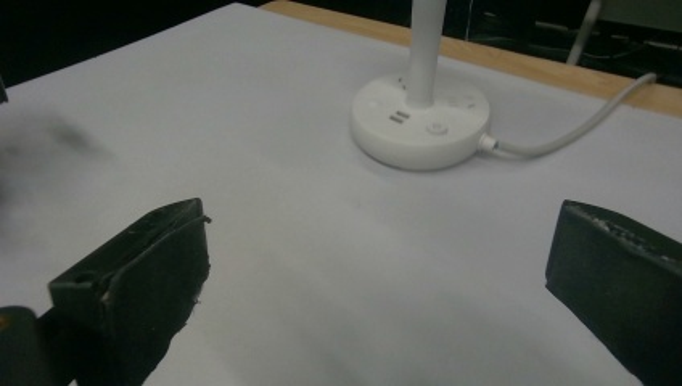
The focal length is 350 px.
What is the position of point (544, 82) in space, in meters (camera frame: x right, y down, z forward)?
(0.236, -0.128, 0.399)

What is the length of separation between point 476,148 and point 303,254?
6.20 inches

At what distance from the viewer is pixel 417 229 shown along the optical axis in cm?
23.9

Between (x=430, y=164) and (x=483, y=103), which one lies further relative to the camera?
(x=483, y=103)

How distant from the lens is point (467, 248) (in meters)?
0.225

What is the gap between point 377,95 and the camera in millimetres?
309

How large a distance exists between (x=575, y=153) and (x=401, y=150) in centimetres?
14.6

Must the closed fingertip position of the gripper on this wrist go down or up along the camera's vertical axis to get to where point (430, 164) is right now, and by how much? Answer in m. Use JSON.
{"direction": "up", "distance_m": 0.030}

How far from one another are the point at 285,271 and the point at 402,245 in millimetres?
78

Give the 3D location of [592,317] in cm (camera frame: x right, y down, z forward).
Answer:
(5.4, 2.7, 7.4)

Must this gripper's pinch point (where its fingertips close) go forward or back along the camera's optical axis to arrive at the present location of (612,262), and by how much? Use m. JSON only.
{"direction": "back", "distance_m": 0.042}

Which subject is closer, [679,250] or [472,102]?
[679,250]

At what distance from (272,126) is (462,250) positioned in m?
0.211

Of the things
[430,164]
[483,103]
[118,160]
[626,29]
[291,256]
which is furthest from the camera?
[626,29]

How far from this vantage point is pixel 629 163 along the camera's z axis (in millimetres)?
269

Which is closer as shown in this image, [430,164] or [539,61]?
[430,164]

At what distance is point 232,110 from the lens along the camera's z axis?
1.198 feet

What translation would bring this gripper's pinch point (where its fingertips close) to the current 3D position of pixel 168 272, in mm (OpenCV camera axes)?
(-43, 8, -43)

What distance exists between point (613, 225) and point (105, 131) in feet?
1.362

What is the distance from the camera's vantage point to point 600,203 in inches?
9.57

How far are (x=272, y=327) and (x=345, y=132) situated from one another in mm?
186

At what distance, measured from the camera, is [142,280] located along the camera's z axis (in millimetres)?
63

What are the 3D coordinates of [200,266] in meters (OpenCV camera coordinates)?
(-0.032, 0.017, 0.081)

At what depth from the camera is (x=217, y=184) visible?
0.943 feet

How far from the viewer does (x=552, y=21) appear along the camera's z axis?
1851 mm

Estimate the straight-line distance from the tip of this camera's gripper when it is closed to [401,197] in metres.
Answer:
0.154

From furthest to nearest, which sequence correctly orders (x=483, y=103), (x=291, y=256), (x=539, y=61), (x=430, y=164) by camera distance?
(x=539, y=61), (x=483, y=103), (x=430, y=164), (x=291, y=256)
